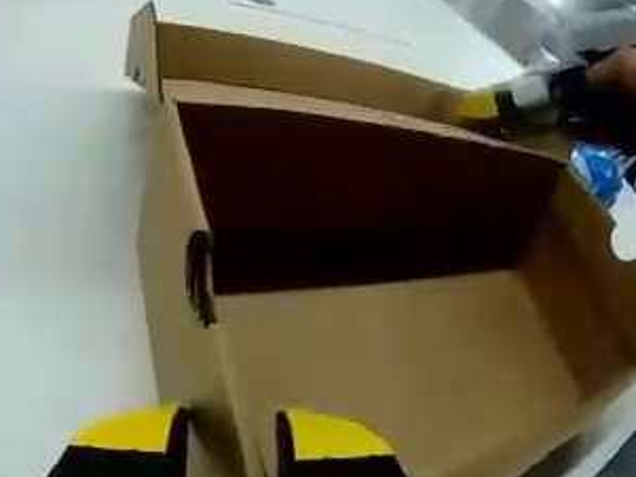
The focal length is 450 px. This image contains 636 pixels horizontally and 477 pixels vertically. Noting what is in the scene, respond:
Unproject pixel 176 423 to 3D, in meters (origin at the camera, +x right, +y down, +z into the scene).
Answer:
(-0.032, 0.045, 0.096)

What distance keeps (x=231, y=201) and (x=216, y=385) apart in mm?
100

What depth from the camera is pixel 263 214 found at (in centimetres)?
20.0

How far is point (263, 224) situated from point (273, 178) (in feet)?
0.088

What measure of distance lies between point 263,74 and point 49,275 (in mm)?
198

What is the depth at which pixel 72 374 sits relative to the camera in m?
0.157

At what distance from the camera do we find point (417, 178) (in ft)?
0.743

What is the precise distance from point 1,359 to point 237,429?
0.121 metres

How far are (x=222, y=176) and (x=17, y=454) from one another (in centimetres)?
14.1

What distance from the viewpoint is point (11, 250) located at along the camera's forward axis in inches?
6.91

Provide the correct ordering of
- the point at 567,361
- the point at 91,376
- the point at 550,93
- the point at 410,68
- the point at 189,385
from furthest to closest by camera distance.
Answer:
the point at 410,68 > the point at 550,93 > the point at 567,361 > the point at 91,376 > the point at 189,385

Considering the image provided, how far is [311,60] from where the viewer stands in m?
0.308

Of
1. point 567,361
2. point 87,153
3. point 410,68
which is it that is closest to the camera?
point 87,153

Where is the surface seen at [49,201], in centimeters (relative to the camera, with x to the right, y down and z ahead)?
(-13.9, -1.8, 20.2)

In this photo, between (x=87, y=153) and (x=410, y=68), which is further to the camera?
(x=410, y=68)

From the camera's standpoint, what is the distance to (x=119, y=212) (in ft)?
0.718

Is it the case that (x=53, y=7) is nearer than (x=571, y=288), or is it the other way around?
(x=571, y=288)

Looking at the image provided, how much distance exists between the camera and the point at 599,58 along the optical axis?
0.830 ft

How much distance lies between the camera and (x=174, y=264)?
0.433 ft

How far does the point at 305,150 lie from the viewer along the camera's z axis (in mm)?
185

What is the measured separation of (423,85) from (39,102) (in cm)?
30.4

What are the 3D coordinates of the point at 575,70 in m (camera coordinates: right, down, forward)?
(0.192, -0.112, 0.265)
